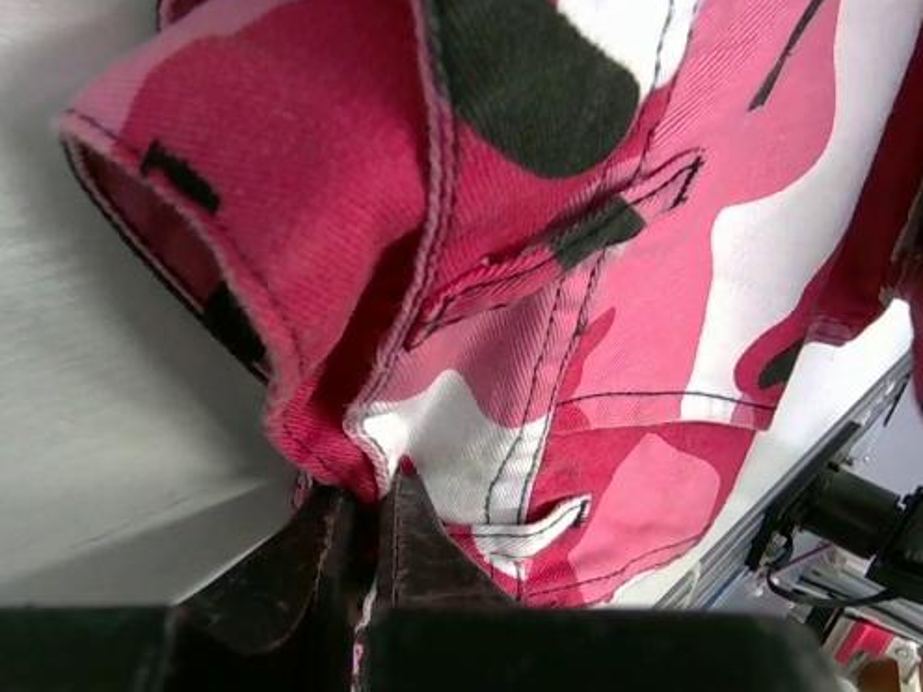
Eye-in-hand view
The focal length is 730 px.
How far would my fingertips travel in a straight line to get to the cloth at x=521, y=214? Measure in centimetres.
7.7
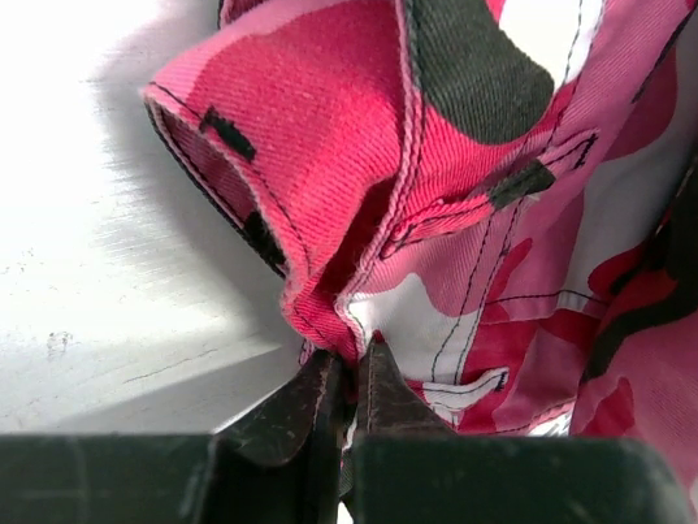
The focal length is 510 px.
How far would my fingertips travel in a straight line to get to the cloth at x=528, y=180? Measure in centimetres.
7.1
